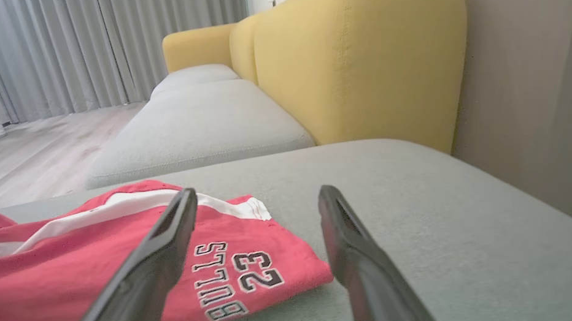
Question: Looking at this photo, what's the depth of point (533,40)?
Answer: 58.5 cm

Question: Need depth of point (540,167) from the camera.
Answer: 61.1 cm

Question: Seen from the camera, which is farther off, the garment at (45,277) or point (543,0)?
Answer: Point (543,0)

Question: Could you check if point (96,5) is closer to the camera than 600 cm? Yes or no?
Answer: Yes

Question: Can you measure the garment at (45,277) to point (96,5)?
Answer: 387.7 cm

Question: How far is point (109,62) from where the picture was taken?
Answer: 328.8 cm

